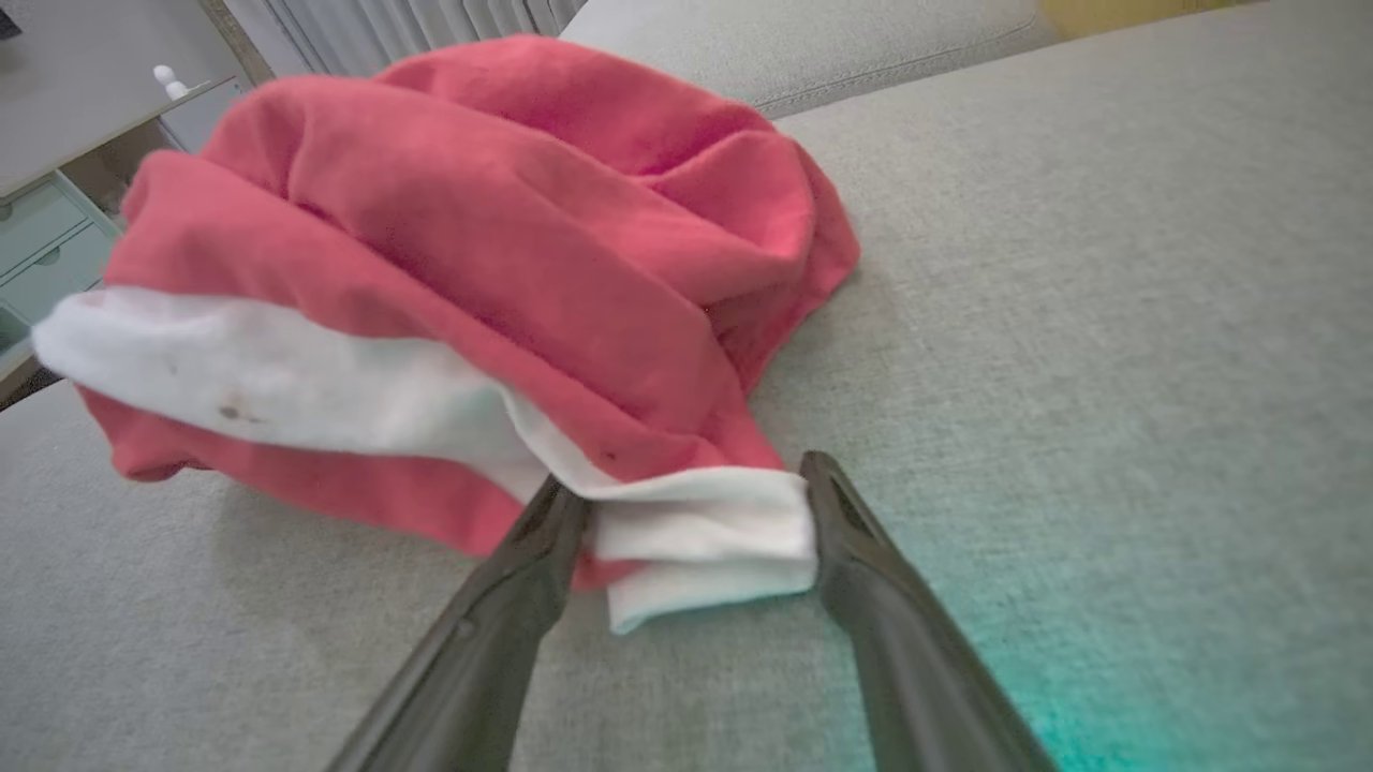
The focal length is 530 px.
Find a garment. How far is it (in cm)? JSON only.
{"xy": [474, 269], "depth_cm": 8.7}
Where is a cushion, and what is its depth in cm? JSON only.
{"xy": [788, 55], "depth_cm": 42.6}
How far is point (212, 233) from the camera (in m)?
0.084
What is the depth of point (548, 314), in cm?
8.9
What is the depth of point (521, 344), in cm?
9.0
